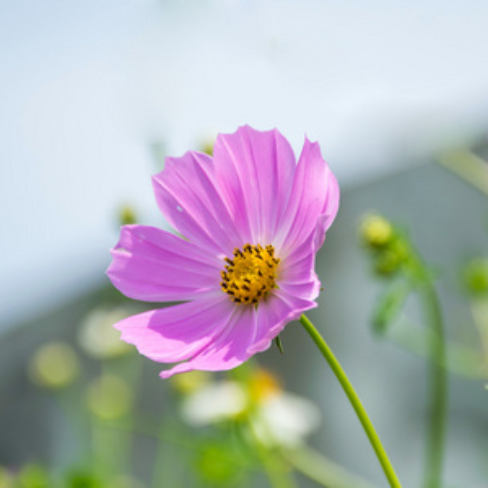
How far apart are the point at [171, 272] and the pink petal at [178, 329] in real space, point to point? Tell me briefly. Answer: I get 0.019 m.
How far apart are the point at [251, 306] and the point at [251, 145] in real space, point to point? Tell me briefly. Answer: I get 0.045 m.
Estimate depth: the pink petal at [178, 329]. Tell me briefly. Answer: The camera is 0.308 m from the pink petal at [178, 329].
what depth is the point at [171, 272] at
Tell me briefly. Answer: Around 0.320 m.
Range to the point at [181, 179]? Tell me briefly. Answer: Estimated at 0.324 m.
Let me know whether the point at [251, 145] is farther from the camera than 0.6 m. Answer: No.
How far back from the lens is the point at [251, 306]? Tell me briefly. Answer: Around 0.321 m.
